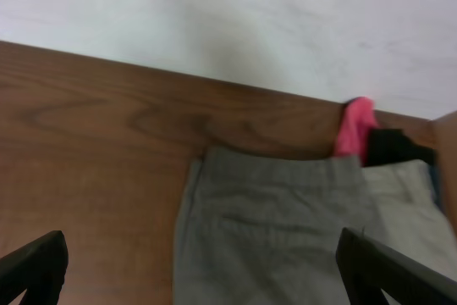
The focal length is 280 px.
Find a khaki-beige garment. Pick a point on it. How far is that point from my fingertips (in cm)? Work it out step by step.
Where the fingertips would meet: at (199, 252), depth ≈ 9.5 cm
Khaki-beige garment: at (405, 203), depth ≈ 33.8 cm
Forward = object depth - fingertip depth = 33.8 - 9.5 = 24.3 cm
Right of the fingertips ≈ 25.6 cm
Down from the fingertips ≈ 3.0 cm
Straight-line distance = √(forward² + right² + down²) = √(24.3² + 25.6² + 3.0²) = 35.4 cm
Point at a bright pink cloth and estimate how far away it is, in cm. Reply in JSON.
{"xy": [355, 127], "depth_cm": 44.0}
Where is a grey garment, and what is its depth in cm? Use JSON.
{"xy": [271, 224], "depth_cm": 36.2}
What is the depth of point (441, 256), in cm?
32.7
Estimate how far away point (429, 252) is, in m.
0.325
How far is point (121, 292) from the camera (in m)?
0.307
